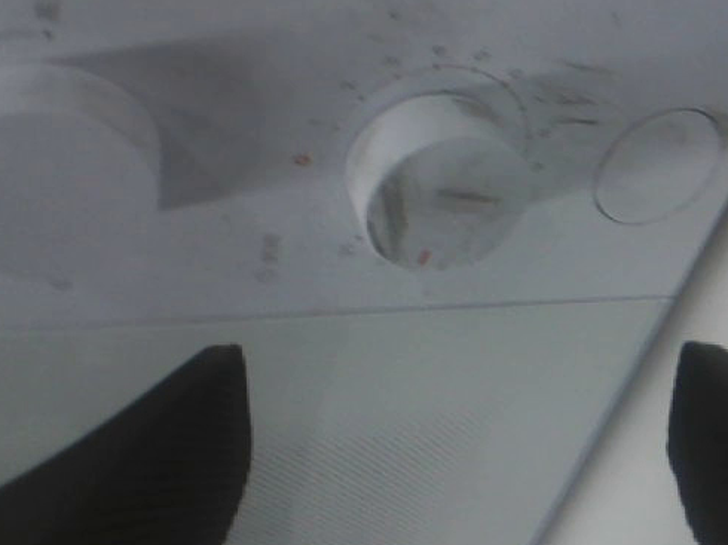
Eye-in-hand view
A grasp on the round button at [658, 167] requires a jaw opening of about 4 centimetres.
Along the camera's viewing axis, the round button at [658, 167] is 19 centimetres out.
